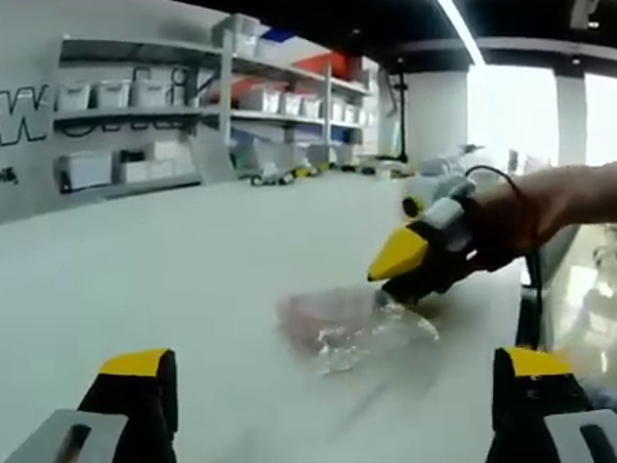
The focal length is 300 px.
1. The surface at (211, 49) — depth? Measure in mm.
Roughly 2168 mm
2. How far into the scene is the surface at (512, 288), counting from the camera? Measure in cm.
Roughly 27.4 cm
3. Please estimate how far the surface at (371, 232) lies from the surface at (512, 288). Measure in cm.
Roughly 27.1 cm
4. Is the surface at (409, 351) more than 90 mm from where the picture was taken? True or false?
True
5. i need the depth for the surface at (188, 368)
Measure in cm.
Roughly 18.8 cm
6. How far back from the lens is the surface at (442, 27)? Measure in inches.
Roughly 134.1 in
